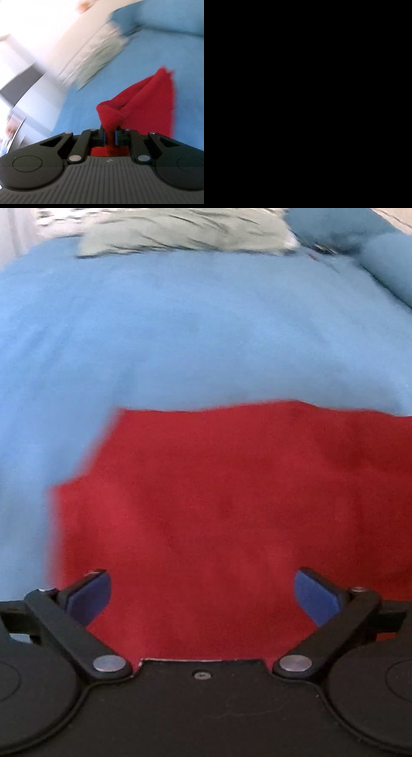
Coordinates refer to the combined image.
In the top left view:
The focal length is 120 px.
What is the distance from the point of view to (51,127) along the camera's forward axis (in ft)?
3.705

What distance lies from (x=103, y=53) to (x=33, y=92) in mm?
932

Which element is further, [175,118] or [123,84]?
[123,84]

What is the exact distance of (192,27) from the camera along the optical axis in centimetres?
27.7

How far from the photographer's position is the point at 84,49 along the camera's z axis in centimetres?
125.9

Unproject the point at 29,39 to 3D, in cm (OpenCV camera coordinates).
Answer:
(-104.8, -86.9, 124.2)

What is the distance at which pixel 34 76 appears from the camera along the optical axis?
136.7 centimetres

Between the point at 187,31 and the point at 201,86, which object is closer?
the point at 201,86

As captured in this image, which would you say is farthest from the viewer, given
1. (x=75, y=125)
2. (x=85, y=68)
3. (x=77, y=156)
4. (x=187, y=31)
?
(x=85, y=68)

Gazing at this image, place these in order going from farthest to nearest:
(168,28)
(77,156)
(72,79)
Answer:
(72,79)
(168,28)
(77,156)

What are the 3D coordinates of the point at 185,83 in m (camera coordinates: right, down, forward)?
(0.231, -0.052, 0.261)

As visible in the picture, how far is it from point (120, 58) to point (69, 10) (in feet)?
3.123

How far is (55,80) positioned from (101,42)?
845mm

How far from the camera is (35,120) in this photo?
102.9 centimetres

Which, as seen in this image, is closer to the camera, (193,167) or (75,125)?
(193,167)

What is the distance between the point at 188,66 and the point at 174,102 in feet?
0.462

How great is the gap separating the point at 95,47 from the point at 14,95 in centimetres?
103.0

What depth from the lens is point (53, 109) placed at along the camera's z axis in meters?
1.321

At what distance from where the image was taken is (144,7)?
1.849 feet

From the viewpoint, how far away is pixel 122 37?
2.882ft

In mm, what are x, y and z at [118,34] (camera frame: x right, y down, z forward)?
(166, -736, 1101)

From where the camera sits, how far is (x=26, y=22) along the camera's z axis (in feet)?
3.537

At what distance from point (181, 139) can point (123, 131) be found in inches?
6.98
